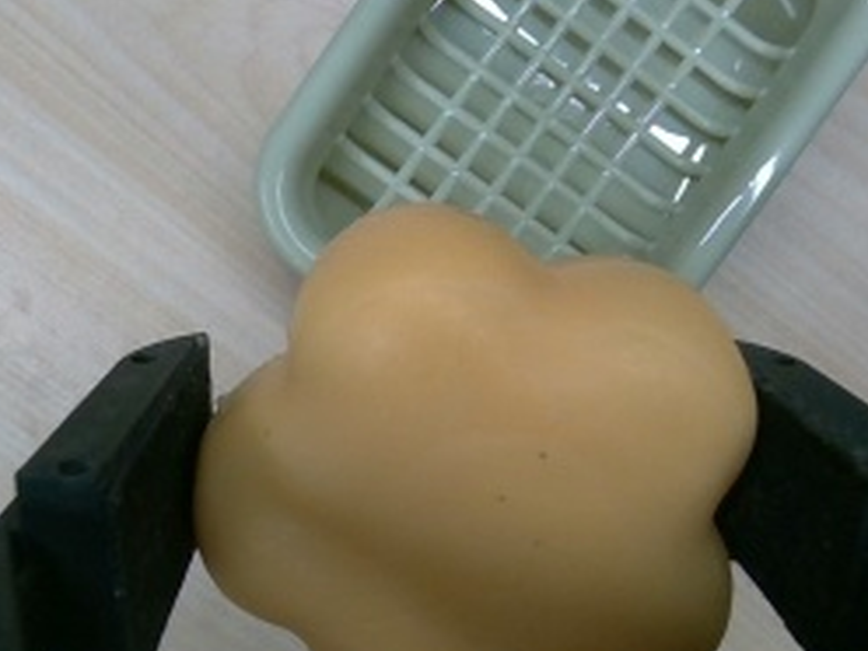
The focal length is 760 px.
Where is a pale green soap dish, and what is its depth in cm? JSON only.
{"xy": [582, 71], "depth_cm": 16.9}
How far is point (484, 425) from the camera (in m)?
0.074
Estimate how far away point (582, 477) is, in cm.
7.5
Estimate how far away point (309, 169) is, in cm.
15.1
